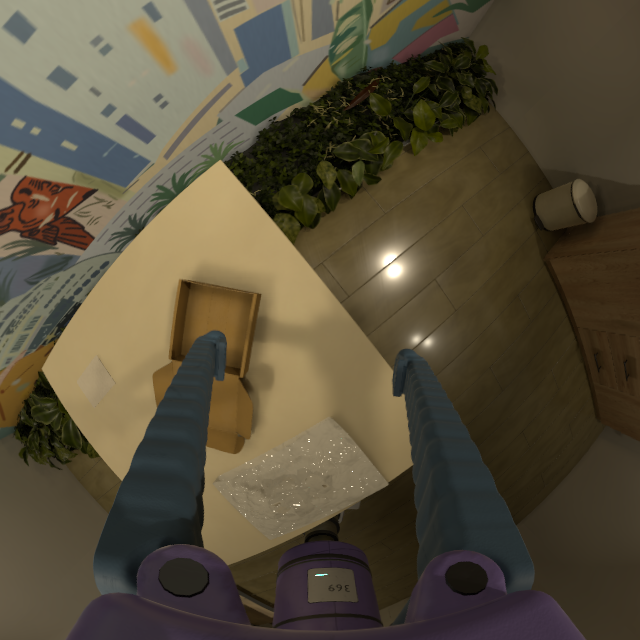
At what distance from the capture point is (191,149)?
0.792 metres

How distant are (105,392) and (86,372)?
0.261ft

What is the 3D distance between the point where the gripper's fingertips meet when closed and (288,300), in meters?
0.285

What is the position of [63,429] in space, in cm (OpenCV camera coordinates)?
(-124.8, 53.3, 90.5)

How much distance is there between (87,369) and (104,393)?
0.263ft

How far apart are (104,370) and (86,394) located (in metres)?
0.116

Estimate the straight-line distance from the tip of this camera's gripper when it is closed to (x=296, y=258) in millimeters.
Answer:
312

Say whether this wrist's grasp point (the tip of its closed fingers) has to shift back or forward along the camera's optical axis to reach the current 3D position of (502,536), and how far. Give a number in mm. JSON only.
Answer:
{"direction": "back", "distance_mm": 253}

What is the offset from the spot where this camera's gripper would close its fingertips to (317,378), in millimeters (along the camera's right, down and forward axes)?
(5, 77, 283)

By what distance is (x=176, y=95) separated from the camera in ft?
1.731

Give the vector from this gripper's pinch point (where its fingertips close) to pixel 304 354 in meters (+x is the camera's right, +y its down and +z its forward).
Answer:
(-0.022, 0.026, 0.278)

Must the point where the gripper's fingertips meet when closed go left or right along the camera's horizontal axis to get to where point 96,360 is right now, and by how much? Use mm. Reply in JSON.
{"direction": "left", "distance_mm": 556}

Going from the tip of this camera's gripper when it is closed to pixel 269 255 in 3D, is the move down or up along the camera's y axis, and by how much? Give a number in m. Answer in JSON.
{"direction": "up", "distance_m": 0.175}

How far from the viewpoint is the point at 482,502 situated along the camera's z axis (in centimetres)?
6.2

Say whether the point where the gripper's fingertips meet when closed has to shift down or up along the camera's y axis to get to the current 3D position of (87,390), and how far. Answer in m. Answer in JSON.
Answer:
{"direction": "down", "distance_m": 0.144}

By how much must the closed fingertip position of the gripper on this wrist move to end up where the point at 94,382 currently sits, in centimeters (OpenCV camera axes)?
(-57.7, 11.8, 26.3)

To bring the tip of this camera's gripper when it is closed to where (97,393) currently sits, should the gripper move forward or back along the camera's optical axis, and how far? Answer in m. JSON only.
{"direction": "forward", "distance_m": 0.266}

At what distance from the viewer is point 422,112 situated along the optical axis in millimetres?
913

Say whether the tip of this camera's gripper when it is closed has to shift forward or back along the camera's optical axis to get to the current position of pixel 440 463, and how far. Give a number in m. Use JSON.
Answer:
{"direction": "back", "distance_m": 0.211}

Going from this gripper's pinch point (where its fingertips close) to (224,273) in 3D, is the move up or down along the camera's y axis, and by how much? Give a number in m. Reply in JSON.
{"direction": "up", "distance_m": 0.141}
